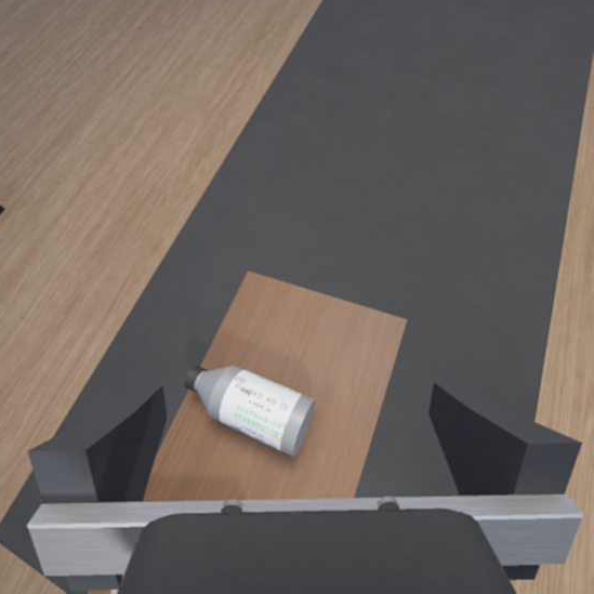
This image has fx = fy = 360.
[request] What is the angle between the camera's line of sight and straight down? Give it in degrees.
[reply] 25
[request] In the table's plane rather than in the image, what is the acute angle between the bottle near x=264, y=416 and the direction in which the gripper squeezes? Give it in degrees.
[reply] 24
